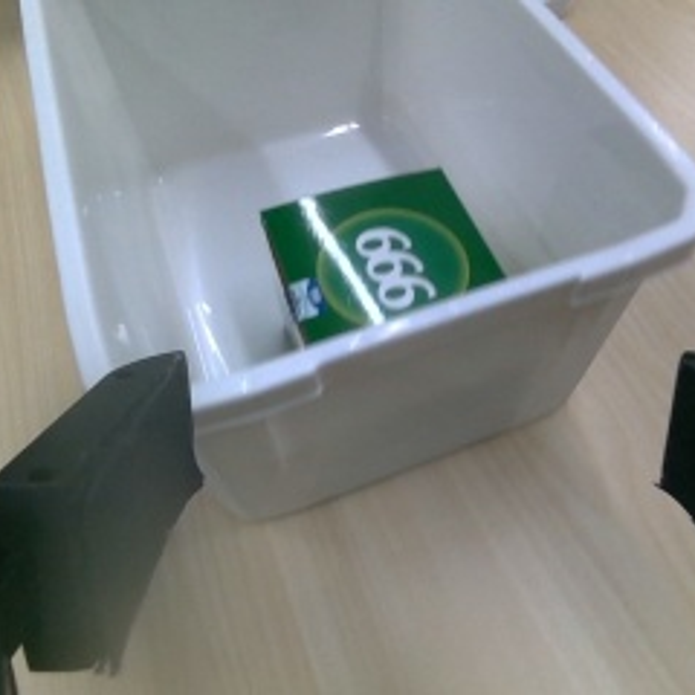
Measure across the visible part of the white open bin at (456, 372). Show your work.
Real span: about 17.0 cm
Opposite edges: (59, 260), (679, 260)
Span in pixels = 679 - 59 = 620 px
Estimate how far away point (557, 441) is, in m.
0.273
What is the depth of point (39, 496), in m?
0.065
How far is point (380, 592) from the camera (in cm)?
24.2
